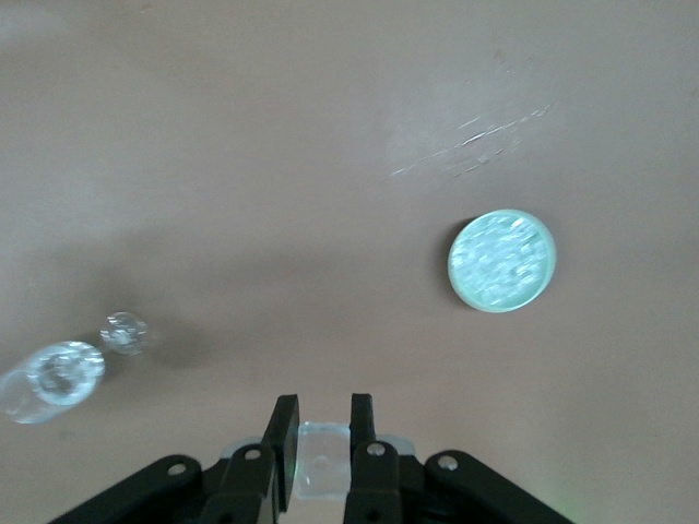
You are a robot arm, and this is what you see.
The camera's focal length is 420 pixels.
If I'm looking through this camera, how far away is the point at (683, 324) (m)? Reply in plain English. Estimated at 0.616 meters.
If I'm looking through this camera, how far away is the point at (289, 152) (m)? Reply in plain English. Estimated at 0.590 meters.
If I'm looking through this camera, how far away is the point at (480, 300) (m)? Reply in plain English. Estimated at 0.574 meters.
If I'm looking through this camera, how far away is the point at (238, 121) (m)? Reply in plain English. Estimated at 0.585 meters.
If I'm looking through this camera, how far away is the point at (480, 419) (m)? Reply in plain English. Estimated at 0.652 meters.
